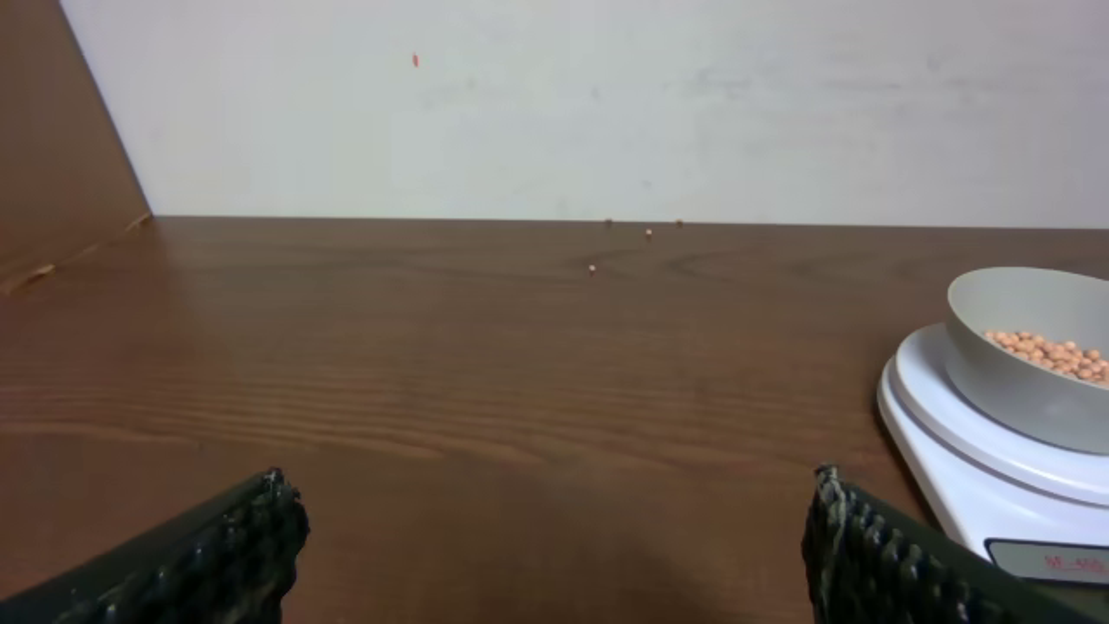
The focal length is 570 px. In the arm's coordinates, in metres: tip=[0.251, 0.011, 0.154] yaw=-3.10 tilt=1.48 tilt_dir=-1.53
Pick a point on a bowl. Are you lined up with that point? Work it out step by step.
Bowl: at (1045, 404)
Going straight down, the gripper lands: below the picture
Offset right in the picture ≈ 0.221 m
Offset up in the picture ≈ 0.132 m
Picture right, in the arm's axes = (cos(yaw), sin(yaw)) = (cos(-3.10), sin(-3.10)) = (-0.999, -0.042)
Picture up, in the arm's axes = (-sin(yaw), cos(yaw)) = (0.042, -0.999)
Move = offset right × picture right + offset up × picture up = 0.221 × (-0.999, -0.042) + 0.132 × (0.042, -0.999) = (-0.215, -0.141) m
Goal = tip + move = (0.251, 0.011) + (-0.215, -0.141) = (0.036, -0.130) m
Distance to move = √((-0.215)² + (-0.141)²) = 0.257 m
Lined up (within 0.02 m)? 0.257 ≥ 0.02, so no
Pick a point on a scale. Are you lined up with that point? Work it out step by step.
Scale: at (1014, 487)
Going straight down, the gripper lands: below the picture
Offset right in the picture ≈ 0.214 m
Offset up in the picture ≈ 0.120 m
Picture right, in the arm's axes = (cos(yaw), sin(yaw)) = (cos(-3.10), sin(-3.10)) = (-0.999, -0.042)
Picture up, in the arm's axes = (-sin(yaw), cos(yaw)) = (0.042, -0.999)
Move = offset right × picture right + offset up × picture up = 0.214 × (-0.999, -0.042) + 0.120 × (0.042, -0.999) = (-0.209, -0.129) m
Goal = tip + move = (0.251, 0.011) + (-0.209, -0.129) = (0.042, -0.118) m
Distance to move = √((-0.209)² + (-0.129)²) = 0.246 m
Lined up (within 0.02 m)? 0.246 ≥ 0.02, so no
